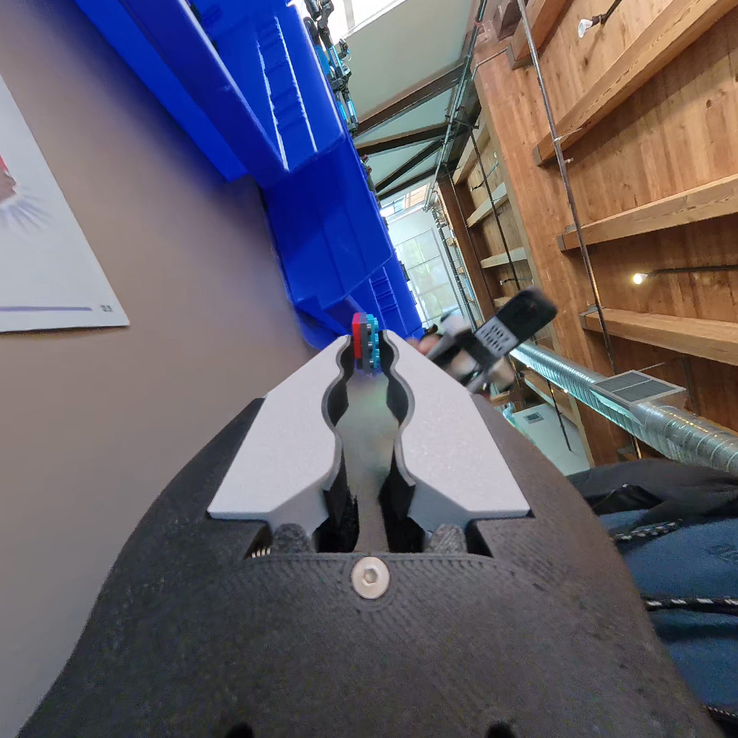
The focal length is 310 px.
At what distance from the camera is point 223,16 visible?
0.345 meters

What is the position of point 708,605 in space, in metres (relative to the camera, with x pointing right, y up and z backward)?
(0.247, -0.173, -0.225)

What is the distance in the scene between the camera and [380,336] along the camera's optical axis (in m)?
0.143

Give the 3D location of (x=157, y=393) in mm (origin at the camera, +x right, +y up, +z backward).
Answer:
(-84, -10, -123)

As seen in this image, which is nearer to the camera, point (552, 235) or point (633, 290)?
point (633, 290)

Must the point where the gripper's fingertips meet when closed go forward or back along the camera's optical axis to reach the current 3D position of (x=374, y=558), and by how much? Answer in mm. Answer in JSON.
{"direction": "back", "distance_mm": 99}

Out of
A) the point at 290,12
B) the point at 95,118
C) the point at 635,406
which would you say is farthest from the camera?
the point at 635,406

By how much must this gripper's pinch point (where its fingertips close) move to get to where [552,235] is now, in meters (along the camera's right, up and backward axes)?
(2.622, 1.894, -4.262)

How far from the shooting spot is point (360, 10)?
310.8cm

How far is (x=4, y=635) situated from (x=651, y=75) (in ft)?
14.242

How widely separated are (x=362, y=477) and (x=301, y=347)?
0.456ft

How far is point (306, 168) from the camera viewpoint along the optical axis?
0.302m

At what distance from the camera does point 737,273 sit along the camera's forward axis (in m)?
2.559

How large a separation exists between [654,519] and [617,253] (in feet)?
15.480

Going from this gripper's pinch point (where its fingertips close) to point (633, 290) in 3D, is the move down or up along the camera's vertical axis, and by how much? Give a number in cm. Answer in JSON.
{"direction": "up", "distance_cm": 94.1}

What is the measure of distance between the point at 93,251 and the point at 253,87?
28.2cm

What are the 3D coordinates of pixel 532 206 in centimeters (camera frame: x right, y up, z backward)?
(231.6, 229.9, -437.4)

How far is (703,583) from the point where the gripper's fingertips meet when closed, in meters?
0.331

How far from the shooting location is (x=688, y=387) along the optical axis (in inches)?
135.05

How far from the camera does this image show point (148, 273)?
141mm

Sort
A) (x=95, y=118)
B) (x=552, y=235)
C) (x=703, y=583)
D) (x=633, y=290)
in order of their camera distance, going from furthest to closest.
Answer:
(x=552, y=235)
(x=633, y=290)
(x=703, y=583)
(x=95, y=118)

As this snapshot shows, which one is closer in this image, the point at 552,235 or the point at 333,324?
the point at 333,324

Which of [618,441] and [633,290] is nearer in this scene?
[633,290]

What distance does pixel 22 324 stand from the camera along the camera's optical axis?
0.292 ft

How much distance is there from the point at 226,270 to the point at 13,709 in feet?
0.644

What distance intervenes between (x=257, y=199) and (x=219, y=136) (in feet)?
0.292

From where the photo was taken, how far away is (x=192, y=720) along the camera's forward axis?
38 mm
